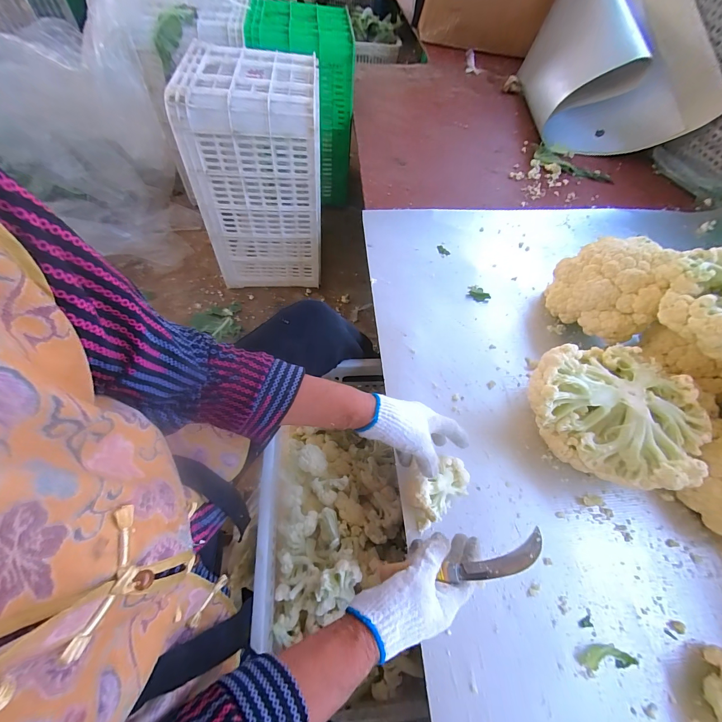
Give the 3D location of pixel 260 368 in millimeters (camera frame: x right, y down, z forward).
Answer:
(-108, 8, 353)

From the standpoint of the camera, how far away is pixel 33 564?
0.481 feet

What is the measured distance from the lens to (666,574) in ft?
1.408

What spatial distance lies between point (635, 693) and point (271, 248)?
1041mm

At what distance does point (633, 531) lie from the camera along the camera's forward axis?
0.453 m

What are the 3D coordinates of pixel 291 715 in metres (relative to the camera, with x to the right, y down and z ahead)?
(-0.052, 0.266, 0.247)

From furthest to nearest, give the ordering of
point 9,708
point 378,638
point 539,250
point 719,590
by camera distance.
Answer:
1. point 539,250
2. point 719,590
3. point 378,638
4. point 9,708

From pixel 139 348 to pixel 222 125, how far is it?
646 millimetres

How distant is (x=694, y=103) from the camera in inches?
36.81

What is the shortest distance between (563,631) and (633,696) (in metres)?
0.085

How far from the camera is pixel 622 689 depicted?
370 millimetres

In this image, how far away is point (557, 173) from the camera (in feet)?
2.978

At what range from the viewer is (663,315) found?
0.478 metres

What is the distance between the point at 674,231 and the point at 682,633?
2.846 ft

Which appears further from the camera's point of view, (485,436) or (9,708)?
(485,436)

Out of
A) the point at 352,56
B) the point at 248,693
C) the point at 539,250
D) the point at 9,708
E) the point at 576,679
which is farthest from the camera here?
the point at 352,56

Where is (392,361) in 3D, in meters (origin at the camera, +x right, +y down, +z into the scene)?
(0.056, 0.001, 0.585)

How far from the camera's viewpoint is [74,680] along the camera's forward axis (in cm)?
17.1

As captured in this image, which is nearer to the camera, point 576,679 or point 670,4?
point 576,679

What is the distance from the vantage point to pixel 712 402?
0.501 m

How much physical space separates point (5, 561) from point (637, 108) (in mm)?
1580

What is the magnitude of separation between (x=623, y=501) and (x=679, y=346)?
27.4 centimetres

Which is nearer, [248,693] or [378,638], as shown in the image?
[248,693]
